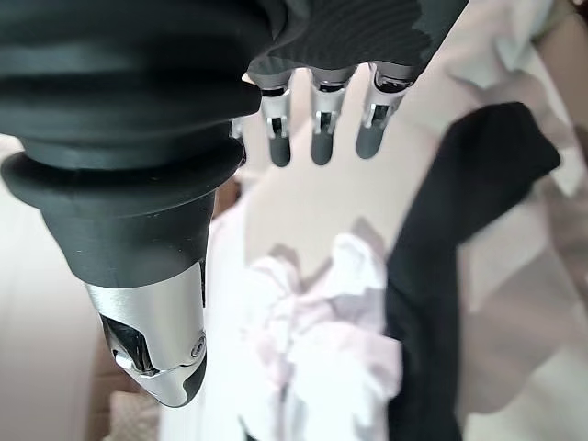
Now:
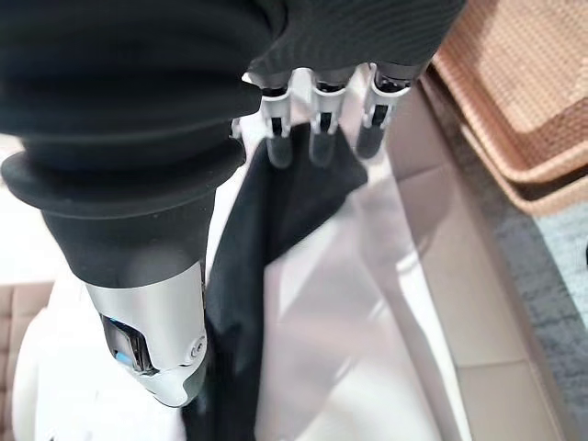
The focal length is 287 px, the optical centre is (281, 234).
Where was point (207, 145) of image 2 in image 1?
on the gripper
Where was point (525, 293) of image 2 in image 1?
out of view
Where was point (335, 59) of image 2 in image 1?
on the gripper
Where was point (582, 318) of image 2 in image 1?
out of view
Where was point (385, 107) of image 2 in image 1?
on the gripper
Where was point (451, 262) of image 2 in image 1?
out of view
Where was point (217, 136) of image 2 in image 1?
on the gripper
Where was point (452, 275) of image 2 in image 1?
out of view
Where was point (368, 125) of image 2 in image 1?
on the gripper
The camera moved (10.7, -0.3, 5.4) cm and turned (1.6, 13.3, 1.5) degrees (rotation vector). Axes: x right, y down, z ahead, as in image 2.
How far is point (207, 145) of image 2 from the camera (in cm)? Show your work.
In image 1: it moves with the camera, so can't triangulate
Depth by eye ≈ 6.3 cm
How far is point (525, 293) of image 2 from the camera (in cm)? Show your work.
In image 1: out of view, so can't triangulate
Depth by eye ≈ 39.1 cm
